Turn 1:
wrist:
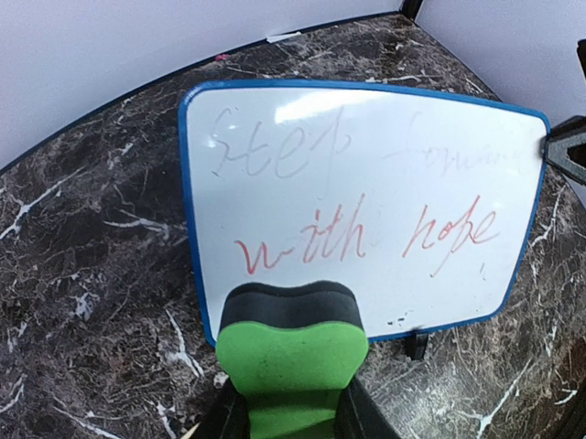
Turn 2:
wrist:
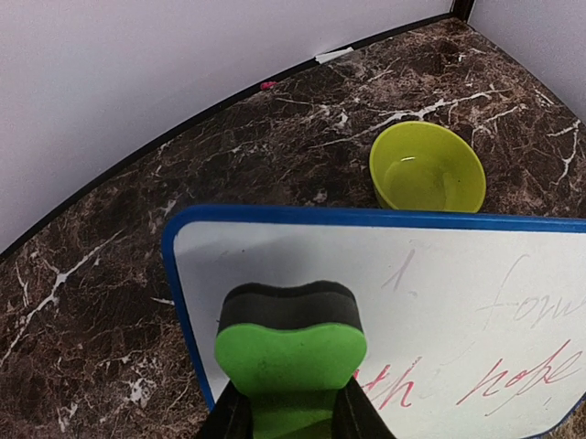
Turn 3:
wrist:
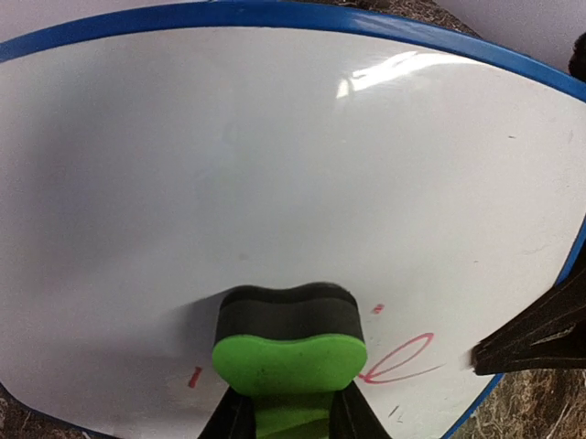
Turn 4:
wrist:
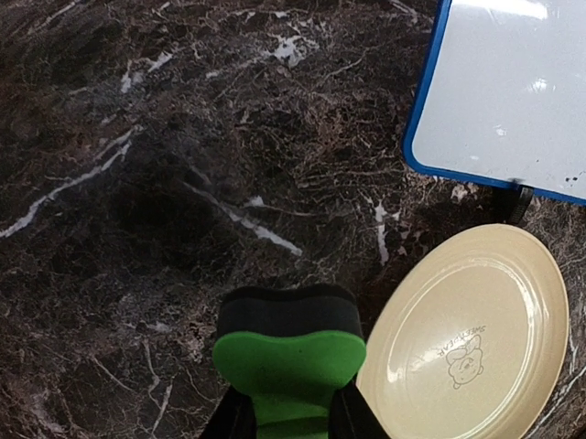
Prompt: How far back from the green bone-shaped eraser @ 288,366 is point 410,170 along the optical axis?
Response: 13.3 cm.

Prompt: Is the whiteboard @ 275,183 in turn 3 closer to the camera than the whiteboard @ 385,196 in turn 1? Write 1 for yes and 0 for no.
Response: 1

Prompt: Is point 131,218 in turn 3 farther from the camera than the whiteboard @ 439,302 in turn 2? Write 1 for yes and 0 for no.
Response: 0

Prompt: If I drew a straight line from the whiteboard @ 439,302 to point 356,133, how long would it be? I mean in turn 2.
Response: 25.9 cm.

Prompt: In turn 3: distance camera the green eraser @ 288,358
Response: 6.9 cm.

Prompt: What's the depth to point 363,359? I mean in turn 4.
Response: 7.0 cm.

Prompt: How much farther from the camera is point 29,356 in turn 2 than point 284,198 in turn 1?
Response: 5.7 cm.

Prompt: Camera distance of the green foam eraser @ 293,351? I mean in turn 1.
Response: 7.3 cm.

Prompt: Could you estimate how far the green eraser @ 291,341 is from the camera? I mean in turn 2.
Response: 6.9 cm.

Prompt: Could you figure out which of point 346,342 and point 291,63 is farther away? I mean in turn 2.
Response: Point 291,63.

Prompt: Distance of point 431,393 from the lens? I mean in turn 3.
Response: 11.3 cm.

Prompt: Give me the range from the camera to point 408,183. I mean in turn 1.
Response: 20.9 cm.

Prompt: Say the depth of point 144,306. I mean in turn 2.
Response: 28.1 cm.

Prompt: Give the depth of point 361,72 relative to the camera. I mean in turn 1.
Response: 43.5 cm.

